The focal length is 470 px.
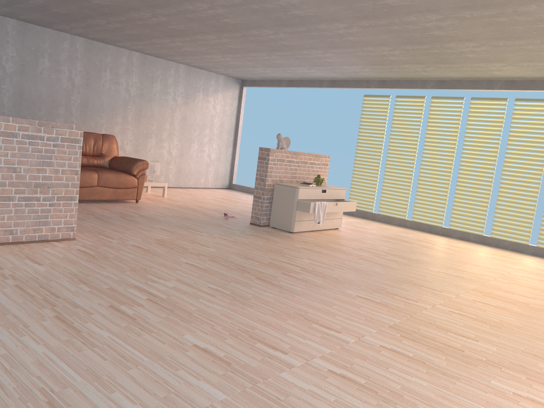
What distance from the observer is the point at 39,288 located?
3027mm

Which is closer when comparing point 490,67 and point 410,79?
point 490,67

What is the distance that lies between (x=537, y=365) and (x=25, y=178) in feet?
13.1

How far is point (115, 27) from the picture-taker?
668cm

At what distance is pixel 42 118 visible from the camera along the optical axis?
7.50 m

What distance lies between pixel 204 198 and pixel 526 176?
521cm

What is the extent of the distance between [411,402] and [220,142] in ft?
28.7

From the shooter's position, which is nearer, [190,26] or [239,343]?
[239,343]

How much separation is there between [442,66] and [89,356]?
19.8ft

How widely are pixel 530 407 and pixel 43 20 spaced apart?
24.2 feet

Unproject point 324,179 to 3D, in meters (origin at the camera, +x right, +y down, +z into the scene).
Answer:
(0.76, -0.36, 6.78)

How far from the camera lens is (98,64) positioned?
8.03 m

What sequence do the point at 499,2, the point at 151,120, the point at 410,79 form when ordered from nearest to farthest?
the point at 499,2
the point at 410,79
the point at 151,120

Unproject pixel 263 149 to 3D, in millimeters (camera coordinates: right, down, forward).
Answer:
(-117, -733, 6276)

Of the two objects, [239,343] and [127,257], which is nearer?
[239,343]

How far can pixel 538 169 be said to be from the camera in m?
6.74

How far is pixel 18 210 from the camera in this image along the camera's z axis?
3.96 meters

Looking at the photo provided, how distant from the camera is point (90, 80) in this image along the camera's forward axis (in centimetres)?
797

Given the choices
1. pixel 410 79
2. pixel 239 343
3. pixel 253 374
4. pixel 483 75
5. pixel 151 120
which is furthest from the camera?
pixel 151 120

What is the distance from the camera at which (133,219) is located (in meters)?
5.76

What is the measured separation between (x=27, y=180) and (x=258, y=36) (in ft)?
11.4

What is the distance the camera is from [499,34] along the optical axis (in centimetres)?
472

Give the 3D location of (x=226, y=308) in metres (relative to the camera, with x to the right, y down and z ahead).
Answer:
(-0.30, 0.68, 3.08)
